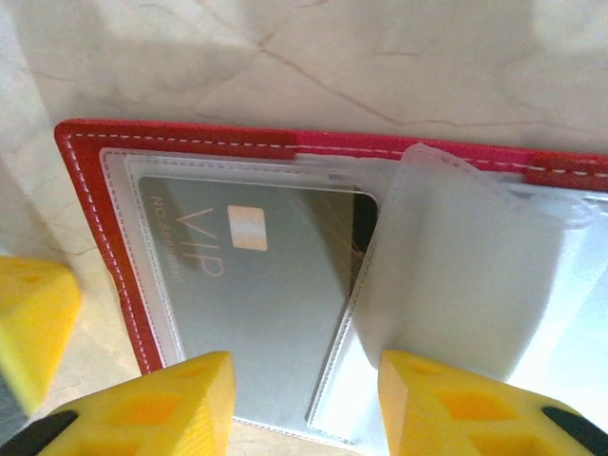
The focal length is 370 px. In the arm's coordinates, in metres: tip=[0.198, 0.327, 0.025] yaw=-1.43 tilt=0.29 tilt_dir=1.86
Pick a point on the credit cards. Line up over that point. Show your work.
Credit cards: at (247, 285)
Spot straight below the gripper: (313, 346)
Error right in the image ≈ -0.018 m
Error up in the image ≈ 0.017 m
Image right, in the arm's axes = (cos(yaw), sin(yaw)) = (cos(-1.43), sin(-1.43)) = (0.140, -0.990)
Image up, in the arm's axes = (-sin(yaw), cos(yaw)) = (0.990, 0.140)
Move = error right × image right + error up × image up = -0.018 × (0.140, -0.990) + 0.017 × (0.990, 0.140) = (0.014, 0.020) m
New position = tip + move = (0.198, 0.327) + (0.014, 0.020) = (0.212, 0.347) m
Length of the move = √(0.014² + 0.020²) = 0.024 m
Lined up already (within 0.02 m)? 0.024 ≥ 0.02, so no
